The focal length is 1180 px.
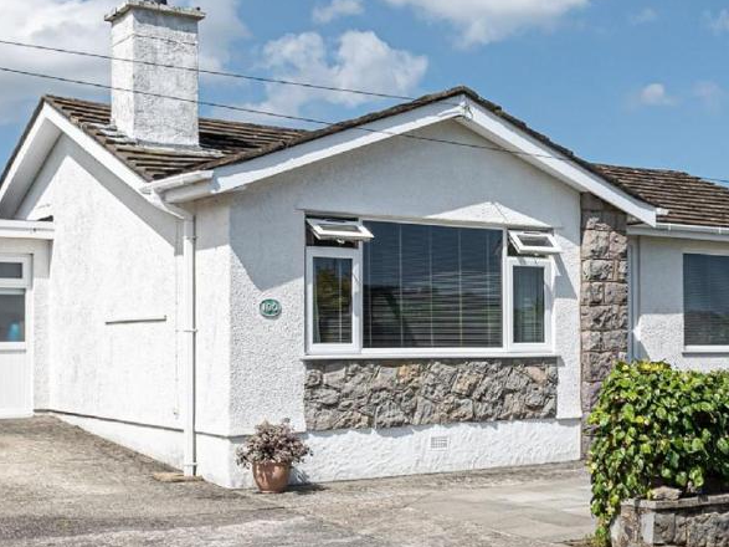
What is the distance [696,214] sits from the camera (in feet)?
53.9

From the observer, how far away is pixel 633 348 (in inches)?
603

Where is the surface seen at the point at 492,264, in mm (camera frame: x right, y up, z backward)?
(1450, 108, -13405)

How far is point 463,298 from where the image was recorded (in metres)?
13.1

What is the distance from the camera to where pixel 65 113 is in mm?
14289

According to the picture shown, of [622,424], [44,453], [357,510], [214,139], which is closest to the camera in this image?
[622,424]

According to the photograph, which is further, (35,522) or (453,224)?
(453,224)

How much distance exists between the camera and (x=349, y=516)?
10.2 m

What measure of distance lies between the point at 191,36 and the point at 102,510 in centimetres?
653

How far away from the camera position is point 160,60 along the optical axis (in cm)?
1411

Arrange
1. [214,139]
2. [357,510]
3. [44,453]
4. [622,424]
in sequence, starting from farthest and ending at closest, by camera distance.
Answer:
[214,139]
[44,453]
[357,510]
[622,424]

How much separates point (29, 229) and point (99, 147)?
7.45 ft

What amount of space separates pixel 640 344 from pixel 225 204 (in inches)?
256

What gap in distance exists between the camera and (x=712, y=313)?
53.5 feet

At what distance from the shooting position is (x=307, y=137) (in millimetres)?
11574

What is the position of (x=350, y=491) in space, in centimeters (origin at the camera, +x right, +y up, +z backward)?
(-13, -212, -1151)

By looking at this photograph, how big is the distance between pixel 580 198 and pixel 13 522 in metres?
7.72

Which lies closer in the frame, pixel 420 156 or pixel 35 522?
pixel 35 522

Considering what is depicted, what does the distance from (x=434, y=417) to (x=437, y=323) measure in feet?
3.31

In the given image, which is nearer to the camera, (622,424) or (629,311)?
(622,424)

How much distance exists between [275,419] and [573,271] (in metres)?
4.34

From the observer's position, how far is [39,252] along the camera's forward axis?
15.2m

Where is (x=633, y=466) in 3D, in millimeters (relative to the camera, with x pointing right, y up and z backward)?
(1977, -1416, -8746)
